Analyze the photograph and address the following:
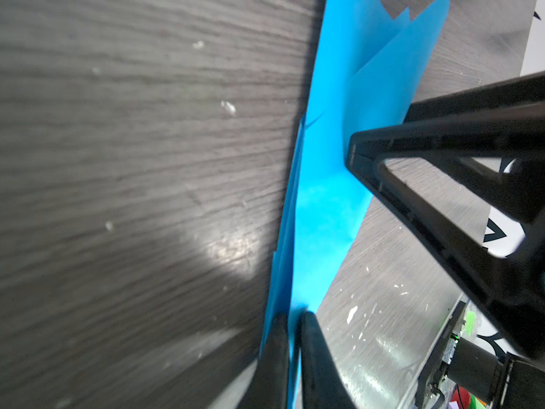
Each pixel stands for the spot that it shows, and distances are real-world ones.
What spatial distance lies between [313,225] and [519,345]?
70 mm

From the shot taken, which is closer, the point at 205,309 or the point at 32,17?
the point at 32,17

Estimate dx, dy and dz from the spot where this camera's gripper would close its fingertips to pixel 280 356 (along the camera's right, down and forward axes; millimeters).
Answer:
(-5, -5, -25)

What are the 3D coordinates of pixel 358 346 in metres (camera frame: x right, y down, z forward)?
(0.060, 0.092, 0.157)

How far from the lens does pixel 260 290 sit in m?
0.09

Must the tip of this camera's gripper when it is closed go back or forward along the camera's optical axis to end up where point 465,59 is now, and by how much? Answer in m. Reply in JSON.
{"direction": "forward", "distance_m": 0.078}

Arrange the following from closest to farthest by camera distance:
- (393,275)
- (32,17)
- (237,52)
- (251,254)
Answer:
(32,17), (237,52), (251,254), (393,275)

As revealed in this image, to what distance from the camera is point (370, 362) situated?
6.98 inches

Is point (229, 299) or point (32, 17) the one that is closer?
point (32, 17)

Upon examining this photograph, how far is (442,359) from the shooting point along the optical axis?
12.93 inches

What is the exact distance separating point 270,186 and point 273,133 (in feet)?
0.05

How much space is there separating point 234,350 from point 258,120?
0.252 feet

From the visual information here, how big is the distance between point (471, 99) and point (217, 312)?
0.430 ft

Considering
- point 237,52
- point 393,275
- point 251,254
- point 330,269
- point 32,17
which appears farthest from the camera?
point 393,275

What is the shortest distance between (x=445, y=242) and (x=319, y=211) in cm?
4.5

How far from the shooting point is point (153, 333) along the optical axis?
0.221ft

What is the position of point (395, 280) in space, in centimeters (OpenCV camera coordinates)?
(10.0, 5.7, 17.7)

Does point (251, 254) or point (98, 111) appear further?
point (251, 254)

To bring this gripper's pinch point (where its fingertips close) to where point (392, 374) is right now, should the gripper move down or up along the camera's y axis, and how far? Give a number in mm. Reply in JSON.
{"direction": "down", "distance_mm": 112}

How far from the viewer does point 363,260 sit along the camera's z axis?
0.14 metres

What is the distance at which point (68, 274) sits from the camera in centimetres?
5.3

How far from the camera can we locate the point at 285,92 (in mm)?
74

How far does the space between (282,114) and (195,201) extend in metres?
0.04

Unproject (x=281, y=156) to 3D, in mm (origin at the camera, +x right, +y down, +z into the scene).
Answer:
(4, -16, 80)

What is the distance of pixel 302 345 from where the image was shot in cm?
7.6

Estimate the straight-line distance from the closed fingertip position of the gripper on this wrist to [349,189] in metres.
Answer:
0.06

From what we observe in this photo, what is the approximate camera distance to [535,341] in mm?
57
